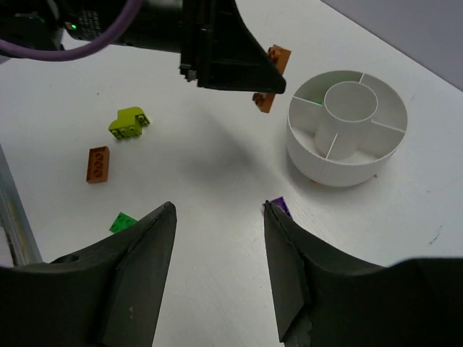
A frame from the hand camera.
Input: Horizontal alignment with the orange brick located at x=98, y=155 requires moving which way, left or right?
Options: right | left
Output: left
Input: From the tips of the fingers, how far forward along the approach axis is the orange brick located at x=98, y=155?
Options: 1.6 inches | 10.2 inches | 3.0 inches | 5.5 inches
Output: 10.2 inches
